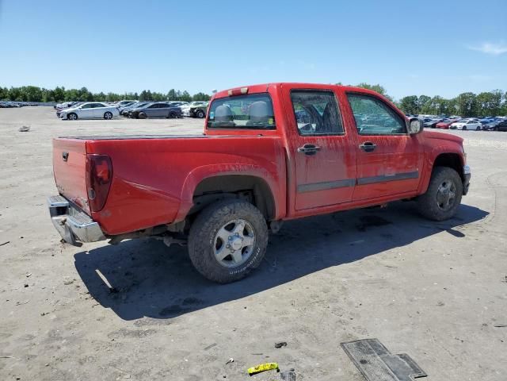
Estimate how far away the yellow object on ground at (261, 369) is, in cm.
240.4
